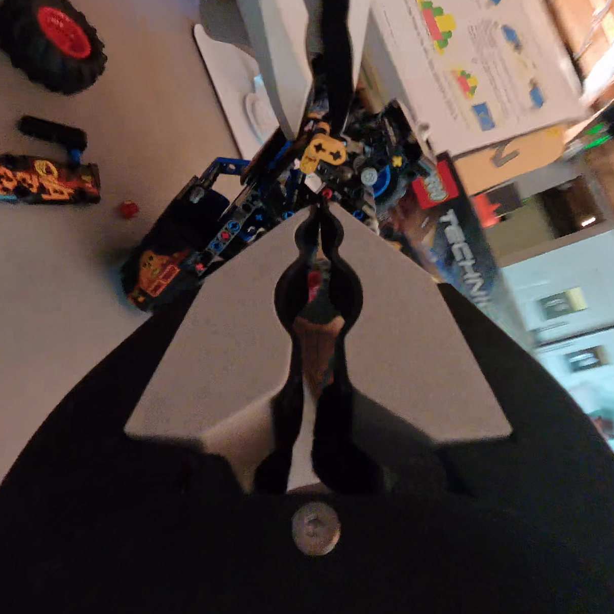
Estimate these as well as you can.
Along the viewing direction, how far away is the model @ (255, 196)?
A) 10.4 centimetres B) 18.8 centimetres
B
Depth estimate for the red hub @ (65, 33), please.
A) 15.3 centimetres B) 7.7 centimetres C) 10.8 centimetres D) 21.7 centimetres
D
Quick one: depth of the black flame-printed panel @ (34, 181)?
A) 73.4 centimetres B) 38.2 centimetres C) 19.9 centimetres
C
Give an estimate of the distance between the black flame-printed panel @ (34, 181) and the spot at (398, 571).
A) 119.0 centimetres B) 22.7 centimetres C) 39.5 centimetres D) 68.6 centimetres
B
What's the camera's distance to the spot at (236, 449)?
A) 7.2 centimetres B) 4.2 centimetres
A
